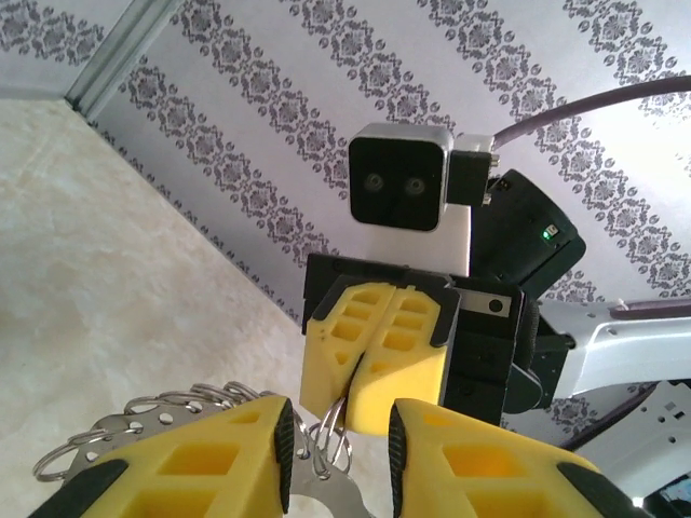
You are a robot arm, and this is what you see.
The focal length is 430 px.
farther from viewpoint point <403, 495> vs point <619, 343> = point <619, 343>
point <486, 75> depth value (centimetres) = 60.6
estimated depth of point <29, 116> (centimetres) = 49.9
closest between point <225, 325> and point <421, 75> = point <225, 325>
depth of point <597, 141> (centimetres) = 62.1
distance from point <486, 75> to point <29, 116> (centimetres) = 59.7
